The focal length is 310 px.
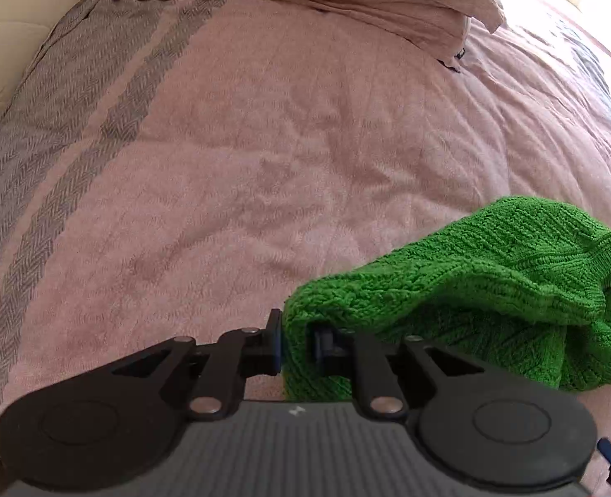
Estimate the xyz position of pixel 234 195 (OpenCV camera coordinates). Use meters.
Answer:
(-0.067, -0.050, 0.286)

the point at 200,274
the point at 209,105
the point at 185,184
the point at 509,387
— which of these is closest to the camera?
the point at 509,387

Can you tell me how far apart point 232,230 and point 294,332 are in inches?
6.68

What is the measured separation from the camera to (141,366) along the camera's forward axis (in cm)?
7.7

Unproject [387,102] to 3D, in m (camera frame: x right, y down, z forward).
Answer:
(0.097, -0.170, 0.326)

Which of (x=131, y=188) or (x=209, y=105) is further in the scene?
(x=209, y=105)

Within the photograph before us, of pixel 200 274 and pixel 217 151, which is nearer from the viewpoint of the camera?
pixel 200 274

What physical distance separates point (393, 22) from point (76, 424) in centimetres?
54.8

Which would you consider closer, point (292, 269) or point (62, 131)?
point (292, 269)

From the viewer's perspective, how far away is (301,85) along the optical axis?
1.102 ft

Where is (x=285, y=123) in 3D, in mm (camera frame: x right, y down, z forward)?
(-21, -137, 320)

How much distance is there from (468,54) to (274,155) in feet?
1.335

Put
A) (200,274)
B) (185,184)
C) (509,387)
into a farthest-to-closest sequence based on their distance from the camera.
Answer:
(185,184), (200,274), (509,387)

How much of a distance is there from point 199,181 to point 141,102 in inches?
6.69

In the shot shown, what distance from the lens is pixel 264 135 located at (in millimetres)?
314

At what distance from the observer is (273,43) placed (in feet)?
1.175

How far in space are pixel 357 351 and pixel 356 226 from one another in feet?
0.645

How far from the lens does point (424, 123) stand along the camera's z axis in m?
0.319

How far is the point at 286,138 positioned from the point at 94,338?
27.3 centimetres

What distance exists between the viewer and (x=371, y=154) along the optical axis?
307mm

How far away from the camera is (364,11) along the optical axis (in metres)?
0.381

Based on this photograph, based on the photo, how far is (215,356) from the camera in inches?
3.31

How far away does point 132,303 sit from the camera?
0.762ft
